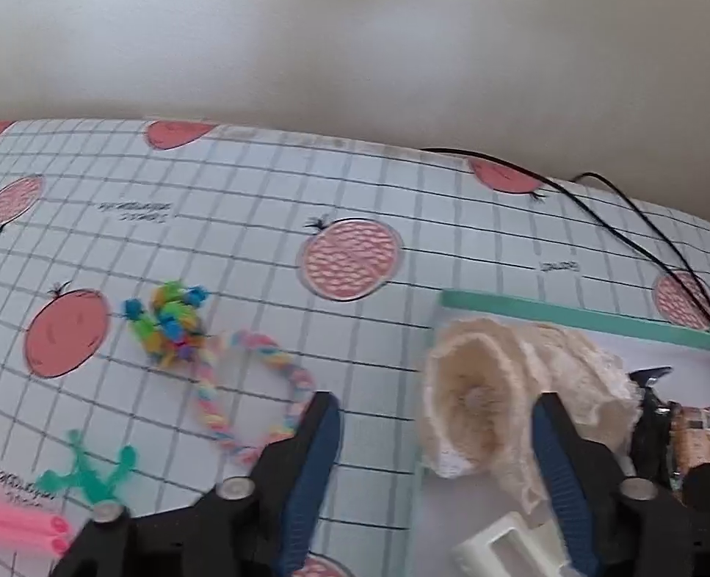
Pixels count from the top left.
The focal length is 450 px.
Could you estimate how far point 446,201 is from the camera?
328 millimeters

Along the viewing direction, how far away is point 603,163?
396 millimeters

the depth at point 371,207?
321 millimeters

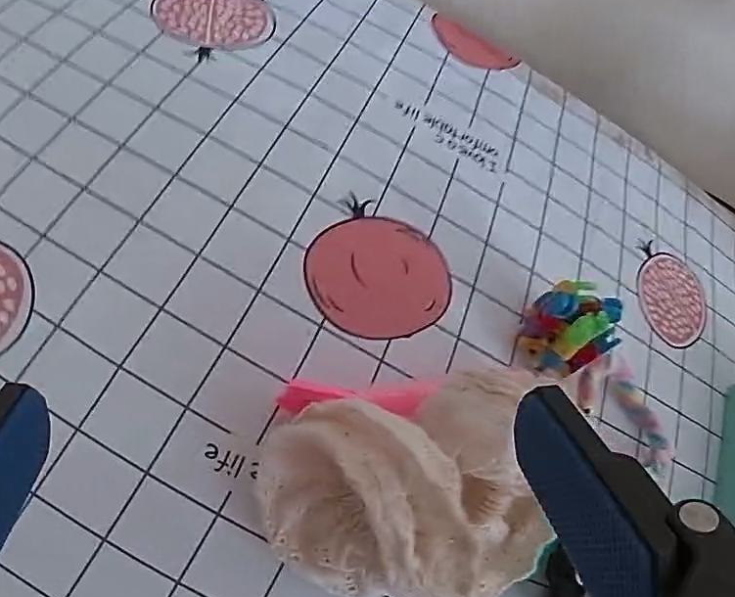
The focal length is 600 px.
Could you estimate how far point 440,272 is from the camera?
285 millimeters

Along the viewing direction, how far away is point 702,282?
365 millimeters

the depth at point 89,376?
205 millimeters

